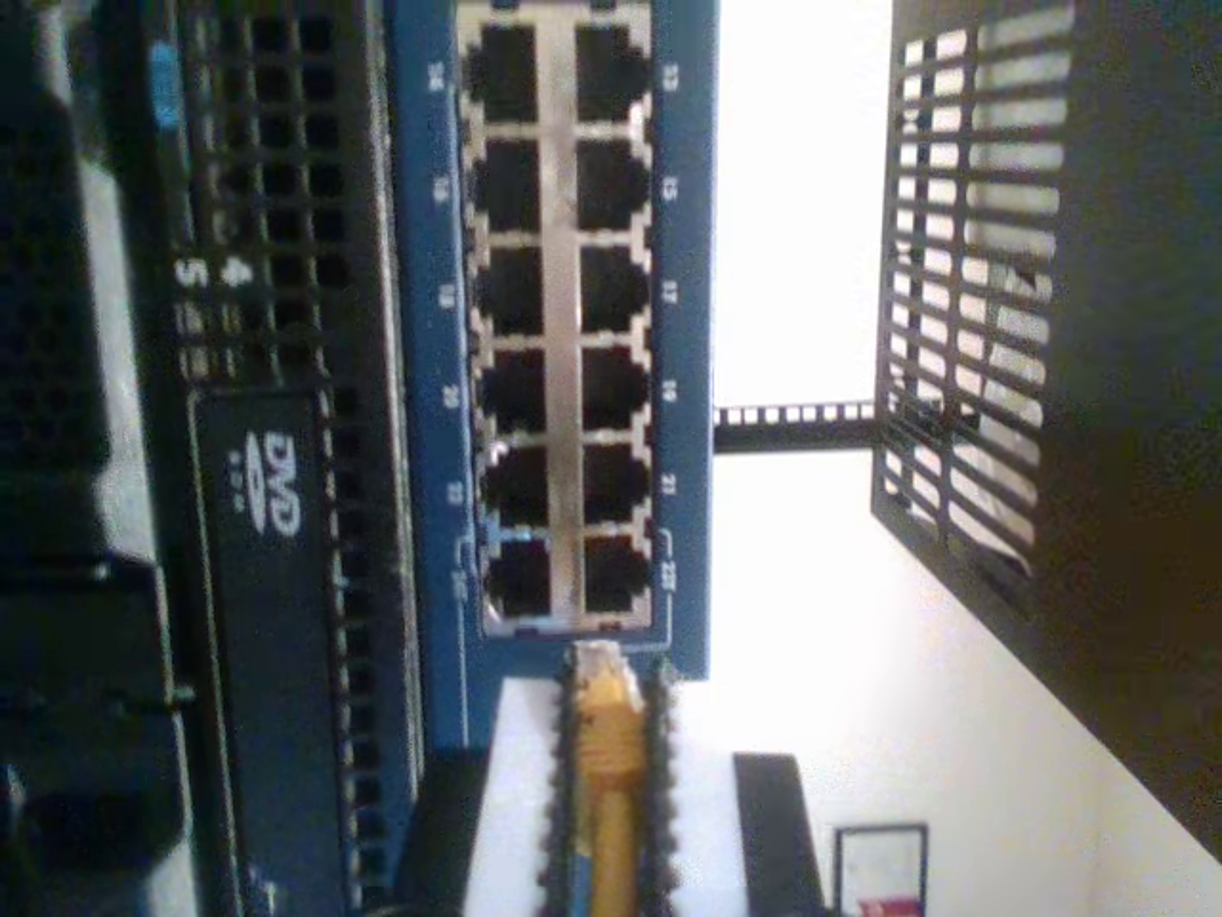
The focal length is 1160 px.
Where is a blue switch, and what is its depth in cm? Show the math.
Position in the image: (690, 289)
Edges: (411, 374), (709, 374)
Span in the image = 709 - 411 = 298 px
True span ≈ 4.2 cm
Distance from the camera = focal length * true span / span in the image = 1160 * 4.2 / 298 = 16.3 cm
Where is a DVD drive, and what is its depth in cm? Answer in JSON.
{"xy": [268, 497], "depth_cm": 15.4}
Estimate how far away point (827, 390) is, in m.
0.93
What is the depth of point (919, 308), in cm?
52.5
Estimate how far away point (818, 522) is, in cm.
281.3
